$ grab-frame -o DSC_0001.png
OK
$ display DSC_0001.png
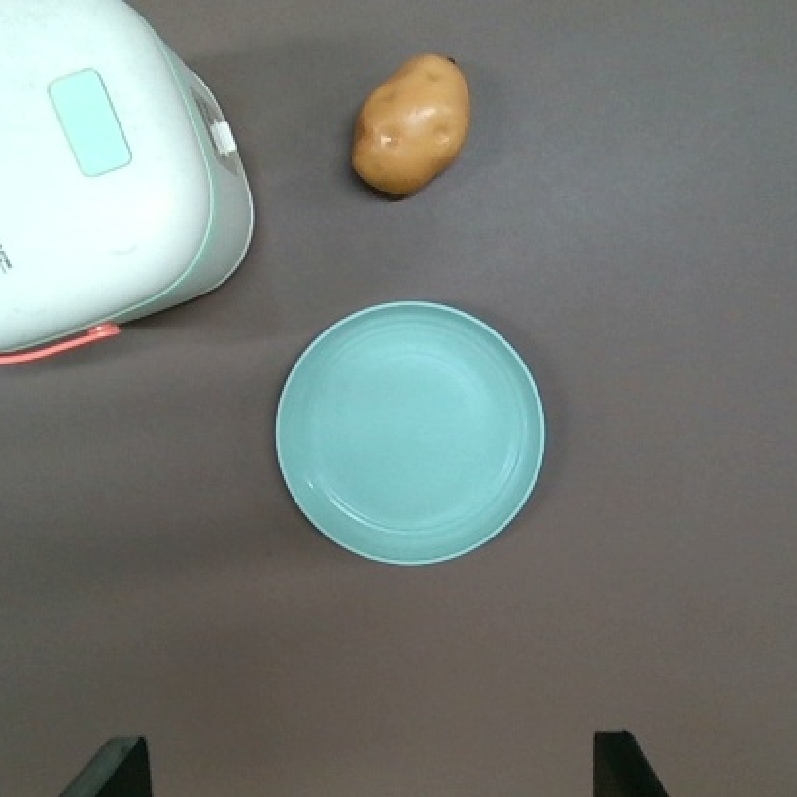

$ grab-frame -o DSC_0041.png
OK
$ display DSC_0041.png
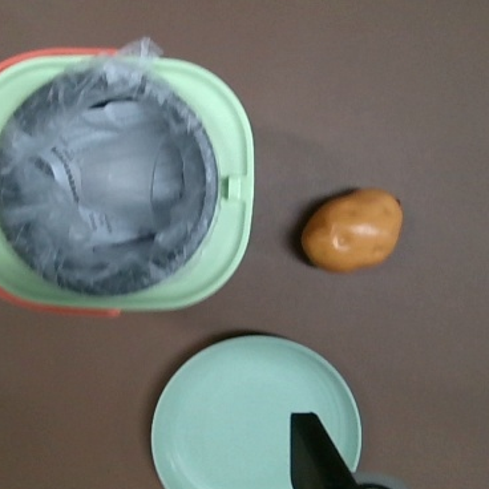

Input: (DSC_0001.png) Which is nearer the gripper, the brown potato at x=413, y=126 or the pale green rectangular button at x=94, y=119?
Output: the pale green rectangular button
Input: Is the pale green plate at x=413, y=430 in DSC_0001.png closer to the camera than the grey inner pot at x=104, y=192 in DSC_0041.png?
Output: no
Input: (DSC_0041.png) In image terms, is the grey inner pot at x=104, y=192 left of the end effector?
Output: yes
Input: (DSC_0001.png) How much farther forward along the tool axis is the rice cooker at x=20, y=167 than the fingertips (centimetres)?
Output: 22.2 cm
